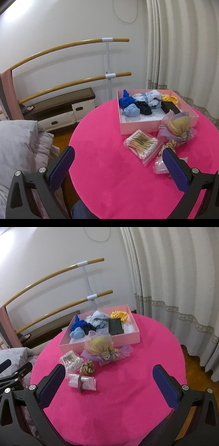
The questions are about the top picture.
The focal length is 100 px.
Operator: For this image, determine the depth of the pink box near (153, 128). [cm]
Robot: 34.6 centimetres
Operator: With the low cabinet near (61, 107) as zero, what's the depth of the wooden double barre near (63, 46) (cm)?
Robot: -41.1 centimetres
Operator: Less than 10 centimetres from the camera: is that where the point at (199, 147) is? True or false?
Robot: false
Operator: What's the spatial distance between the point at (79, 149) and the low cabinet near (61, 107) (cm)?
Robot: 123.5 centimetres
